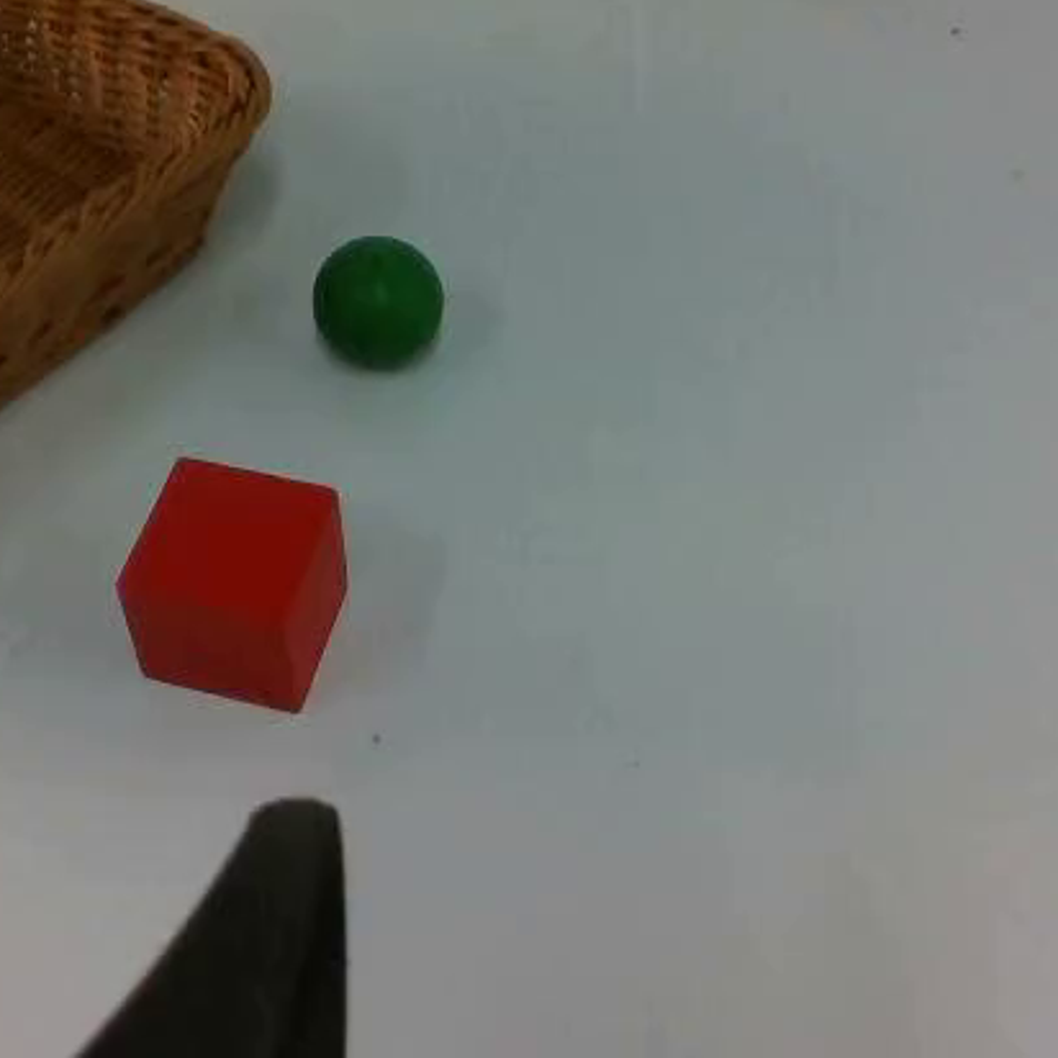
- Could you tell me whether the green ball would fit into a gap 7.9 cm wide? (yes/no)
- Yes.
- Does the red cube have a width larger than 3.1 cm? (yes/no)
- Yes.
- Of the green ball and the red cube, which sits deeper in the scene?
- The green ball.
